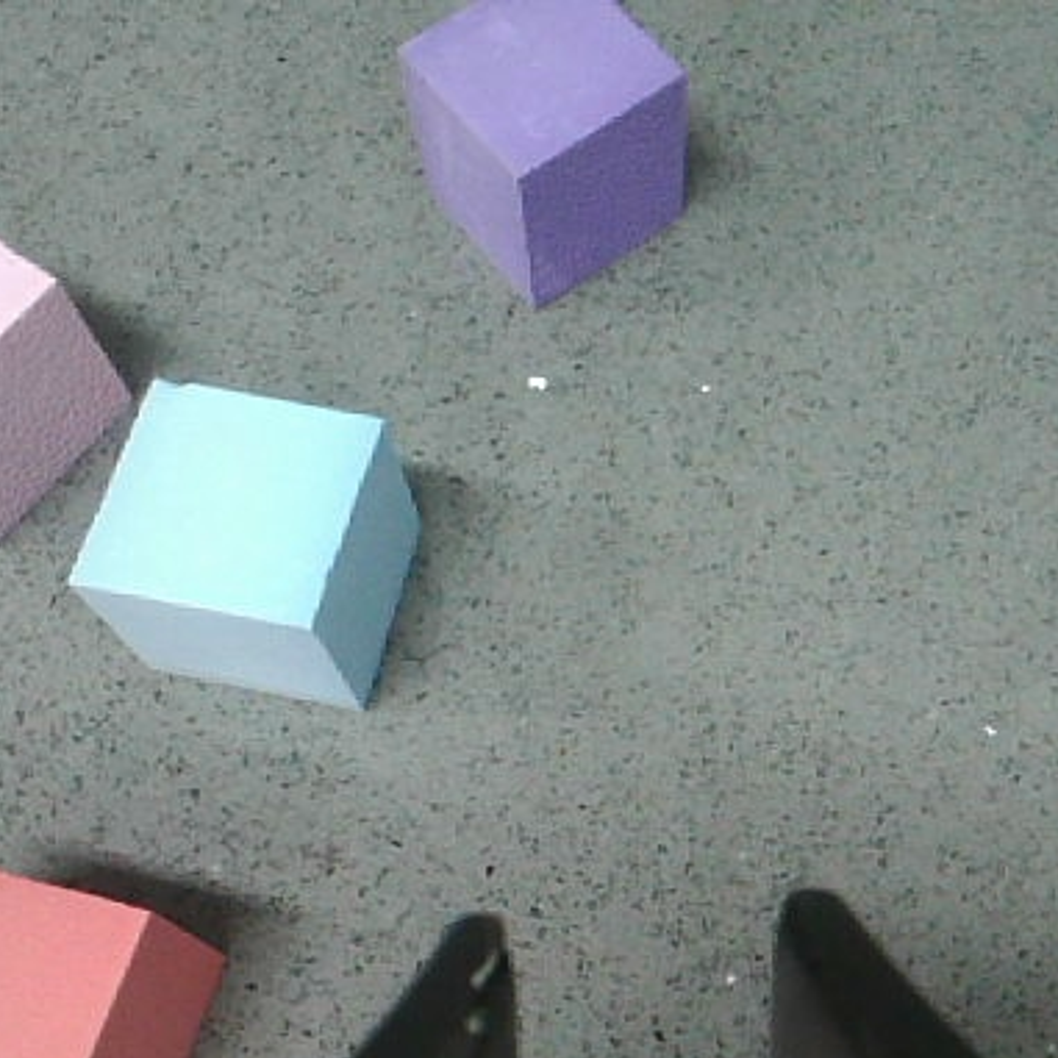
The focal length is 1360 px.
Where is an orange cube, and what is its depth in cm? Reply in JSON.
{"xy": [6, 1026], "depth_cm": 28.9}
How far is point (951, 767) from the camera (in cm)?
37.4
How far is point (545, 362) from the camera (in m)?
0.42
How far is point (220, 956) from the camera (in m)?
0.35
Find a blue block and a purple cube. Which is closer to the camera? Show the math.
Blue block: pixel (251, 540), depth ≈ 33.3 cm
Purple cube: pixel (548, 109), depth ≈ 38.5 cm
Depths: 33.3 < 38.5
Closer to the camera: blue block
